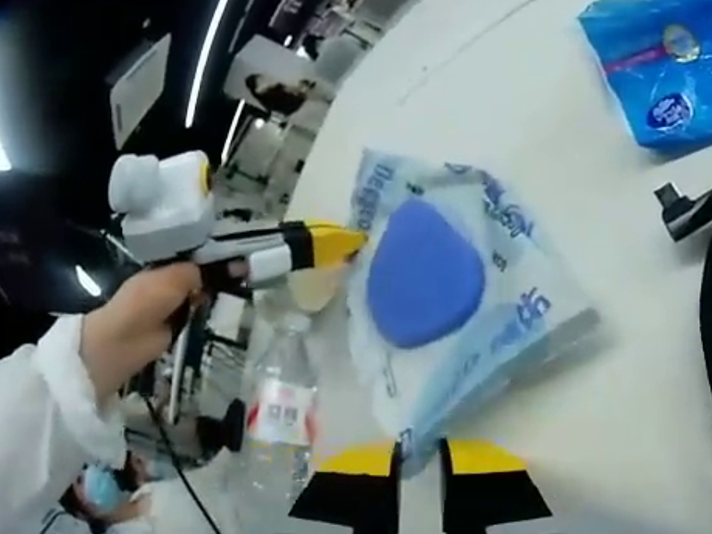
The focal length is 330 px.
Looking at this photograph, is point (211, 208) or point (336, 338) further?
point (336, 338)

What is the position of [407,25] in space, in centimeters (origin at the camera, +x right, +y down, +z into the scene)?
(9.0, -56.1, 60.1)

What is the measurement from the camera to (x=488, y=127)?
18.7cm

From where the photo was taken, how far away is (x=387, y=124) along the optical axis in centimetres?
36.9

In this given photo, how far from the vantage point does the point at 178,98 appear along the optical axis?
3605mm

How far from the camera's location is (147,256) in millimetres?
193

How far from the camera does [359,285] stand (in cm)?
23.9

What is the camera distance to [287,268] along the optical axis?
0.230 m

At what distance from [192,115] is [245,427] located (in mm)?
4989

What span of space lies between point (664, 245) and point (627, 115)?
0.058 meters

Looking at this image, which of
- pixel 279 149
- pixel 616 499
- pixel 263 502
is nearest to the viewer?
pixel 616 499

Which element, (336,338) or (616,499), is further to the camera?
(336,338)

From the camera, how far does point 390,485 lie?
0.073m

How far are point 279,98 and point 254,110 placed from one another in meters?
1.424

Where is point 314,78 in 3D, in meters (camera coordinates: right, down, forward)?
(-0.433, -1.701, 2.605)

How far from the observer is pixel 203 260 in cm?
20.6

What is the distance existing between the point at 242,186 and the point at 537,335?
4.979 metres

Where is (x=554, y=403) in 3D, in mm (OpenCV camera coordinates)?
(67, 47, 91)

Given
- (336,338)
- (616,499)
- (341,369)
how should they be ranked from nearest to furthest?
(616,499) → (341,369) → (336,338)

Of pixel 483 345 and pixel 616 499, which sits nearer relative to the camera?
pixel 616 499

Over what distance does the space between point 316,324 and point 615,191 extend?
0.280 metres

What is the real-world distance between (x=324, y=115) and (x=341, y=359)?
11.961 feet

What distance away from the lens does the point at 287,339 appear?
10.87 inches
